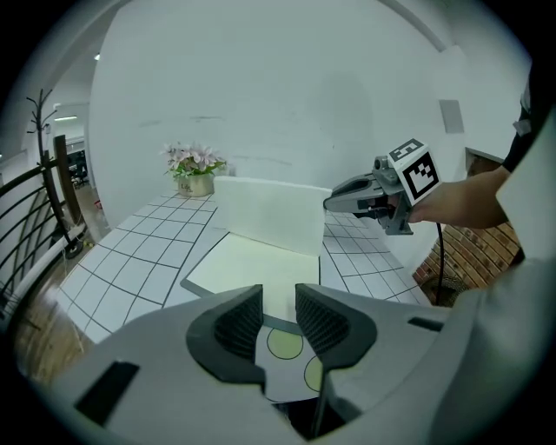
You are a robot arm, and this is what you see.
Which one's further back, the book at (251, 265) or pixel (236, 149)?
pixel (236, 149)
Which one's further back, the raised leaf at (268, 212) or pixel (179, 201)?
pixel (179, 201)
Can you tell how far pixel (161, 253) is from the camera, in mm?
199 mm
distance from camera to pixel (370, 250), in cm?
33.6 cm
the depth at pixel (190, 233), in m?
0.265 m
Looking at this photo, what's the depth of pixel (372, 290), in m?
0.218 m
